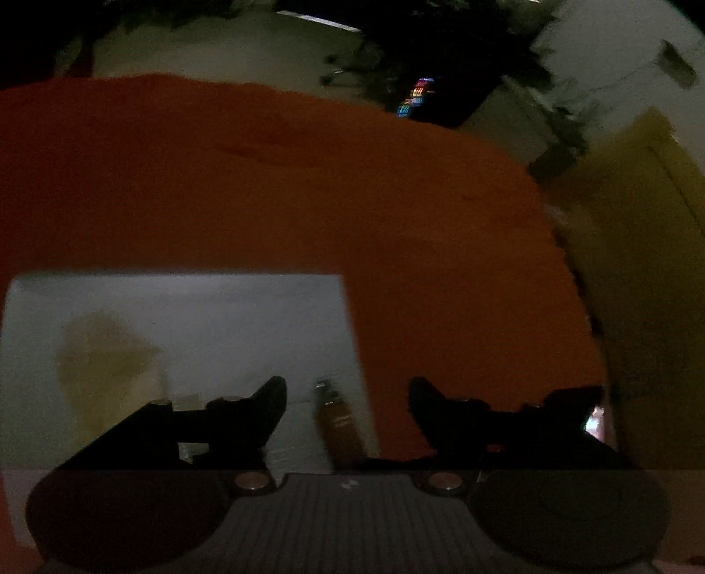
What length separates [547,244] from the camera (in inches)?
25.01

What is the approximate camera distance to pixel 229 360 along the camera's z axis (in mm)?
243

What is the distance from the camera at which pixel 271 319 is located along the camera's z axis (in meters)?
0.275

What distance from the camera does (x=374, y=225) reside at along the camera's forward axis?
0.428m

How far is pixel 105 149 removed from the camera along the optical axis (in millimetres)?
310

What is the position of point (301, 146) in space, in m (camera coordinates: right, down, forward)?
(-0.074, -0.204, 0.446)

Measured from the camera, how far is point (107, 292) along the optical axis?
220 millimetres

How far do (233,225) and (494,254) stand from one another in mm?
407

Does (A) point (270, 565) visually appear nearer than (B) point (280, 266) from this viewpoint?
Yes

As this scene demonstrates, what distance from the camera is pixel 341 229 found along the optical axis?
401 mm

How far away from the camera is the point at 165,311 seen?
237 millimetres

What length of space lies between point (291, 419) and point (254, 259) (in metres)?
0.170

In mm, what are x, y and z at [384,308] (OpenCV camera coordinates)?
(36, 24, 371)

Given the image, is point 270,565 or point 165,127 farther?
point 165,127

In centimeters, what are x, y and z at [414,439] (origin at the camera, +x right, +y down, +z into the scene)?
(6.3, 15.4, 30.7)

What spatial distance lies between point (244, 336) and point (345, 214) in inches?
8.69

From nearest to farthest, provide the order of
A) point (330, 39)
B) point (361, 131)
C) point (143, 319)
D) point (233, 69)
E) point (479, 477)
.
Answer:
point (479, 477) → point (143, 319) → point (361, 131) → point (233, 69) → point (330, 39)

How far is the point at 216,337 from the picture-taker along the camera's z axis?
247mm

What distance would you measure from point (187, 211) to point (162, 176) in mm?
67

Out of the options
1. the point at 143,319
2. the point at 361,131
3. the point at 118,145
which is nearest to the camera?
the point at 143,319

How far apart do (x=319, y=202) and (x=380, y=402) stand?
0.819 ft

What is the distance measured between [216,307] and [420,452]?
239mm

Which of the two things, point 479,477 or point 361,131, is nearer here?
point 479,477
